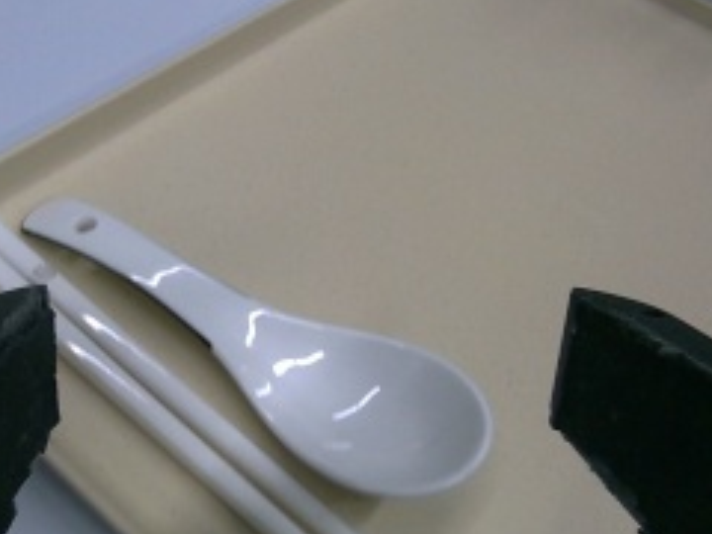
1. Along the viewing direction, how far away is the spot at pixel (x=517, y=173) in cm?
25.5 cm
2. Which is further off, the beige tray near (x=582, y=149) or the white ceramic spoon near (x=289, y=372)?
the beige tray
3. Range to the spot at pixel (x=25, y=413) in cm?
7.8 cm
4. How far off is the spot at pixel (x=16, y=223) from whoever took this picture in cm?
17.6 cm
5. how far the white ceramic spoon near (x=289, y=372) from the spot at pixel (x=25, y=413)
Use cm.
9.1 cm
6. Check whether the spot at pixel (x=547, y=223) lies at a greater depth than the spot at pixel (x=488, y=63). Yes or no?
no
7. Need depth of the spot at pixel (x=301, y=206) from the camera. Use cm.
21.3 cm
